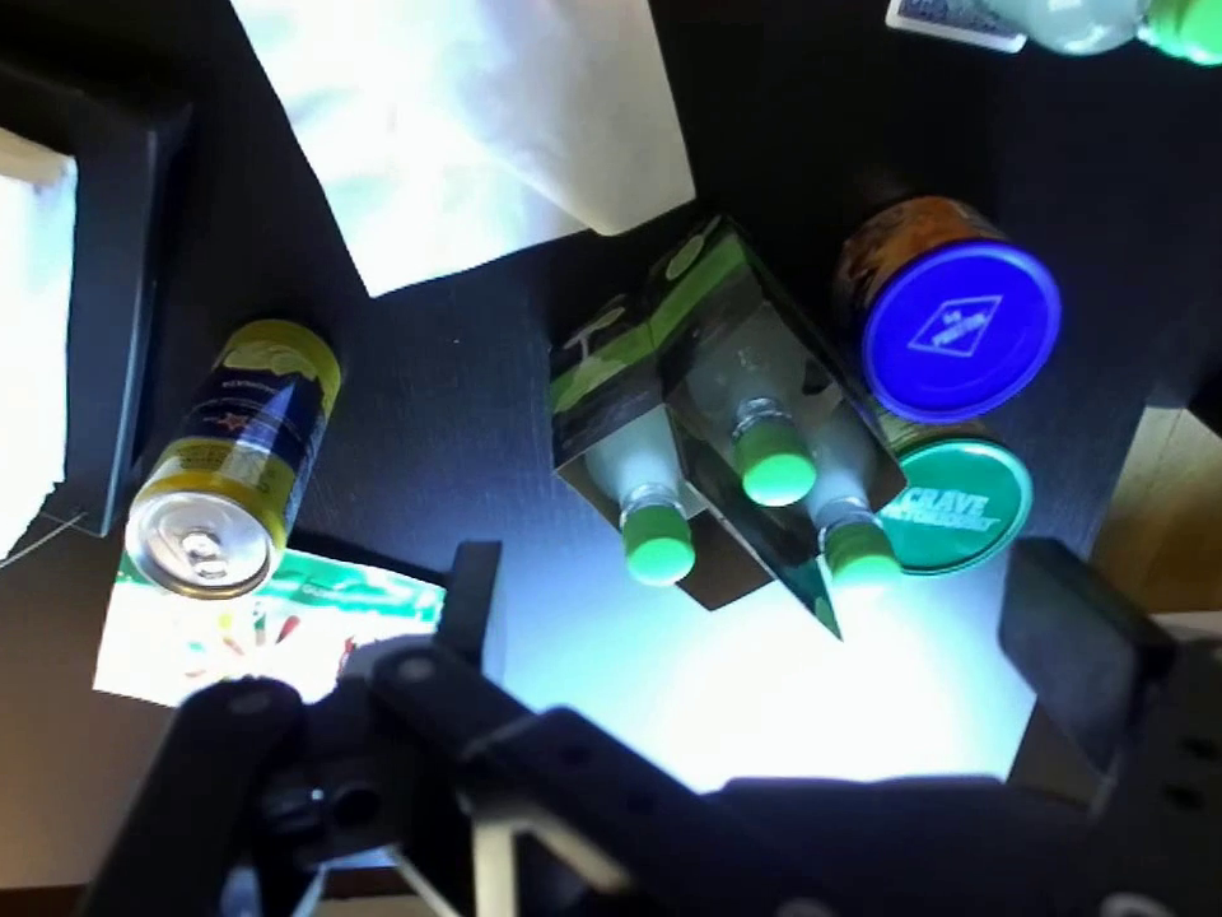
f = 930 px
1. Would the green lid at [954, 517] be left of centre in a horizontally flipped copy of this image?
Yes
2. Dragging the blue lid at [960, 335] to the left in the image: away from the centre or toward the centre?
Toward the centre
